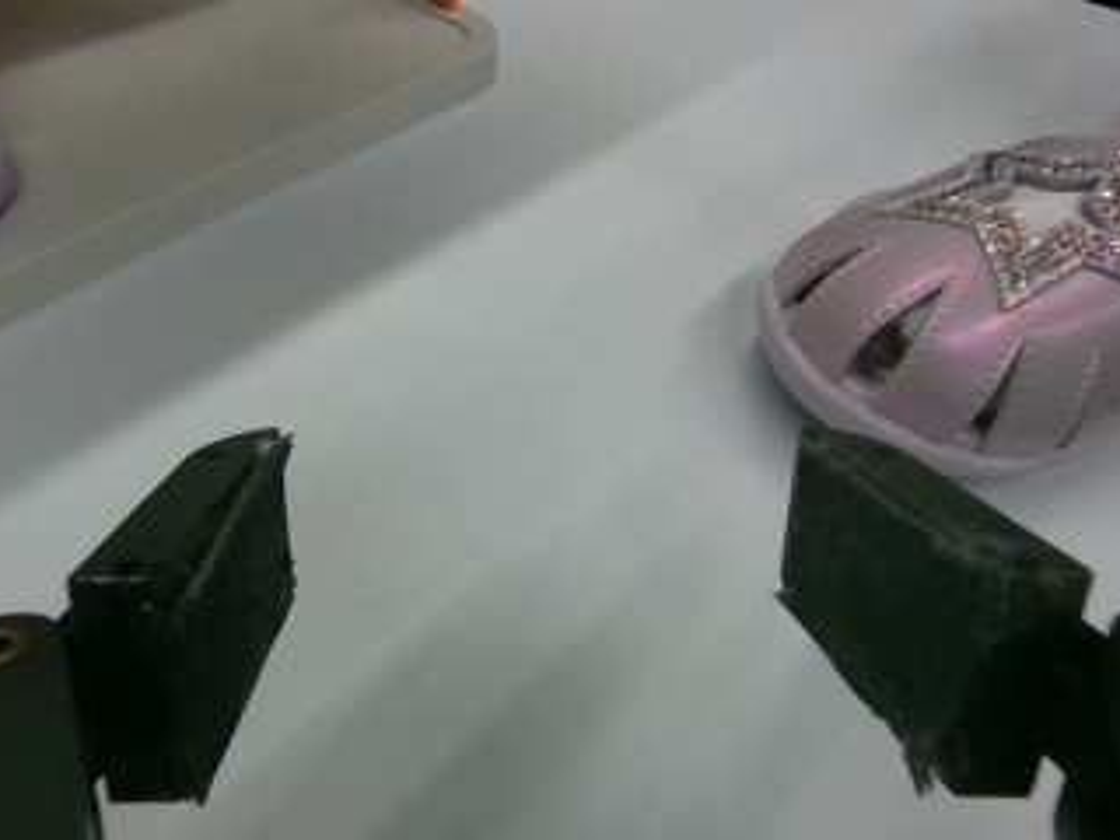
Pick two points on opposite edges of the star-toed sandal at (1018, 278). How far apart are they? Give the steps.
Real span ≈ 6.3 cm
Edge pixels: (973, 154), (1080, 447)
Span in pixels = √((1080 − 973)² + (447 − 154)²) = 312 px
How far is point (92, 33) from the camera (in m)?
0.255
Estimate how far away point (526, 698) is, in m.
0.129
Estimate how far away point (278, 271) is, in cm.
19.4
